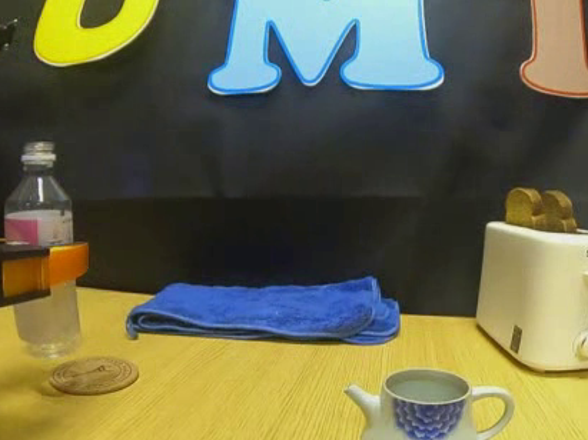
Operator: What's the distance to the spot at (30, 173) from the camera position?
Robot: The spot at (30, 173) sits 31.8 cm from the camera.
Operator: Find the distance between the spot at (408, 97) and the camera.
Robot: In this image, the depth of the spot at (408, 97) is roughly 64.0 cm.
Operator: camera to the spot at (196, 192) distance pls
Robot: The camera is separated from the spot at (196, 192) by 69.8 cm.
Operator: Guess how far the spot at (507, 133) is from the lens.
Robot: Measured from the camera, the spot at (507, 133) is 62.3 cm away.
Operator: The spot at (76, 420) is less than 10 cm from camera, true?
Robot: Nope.
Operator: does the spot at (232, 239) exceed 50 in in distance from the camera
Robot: Nope.
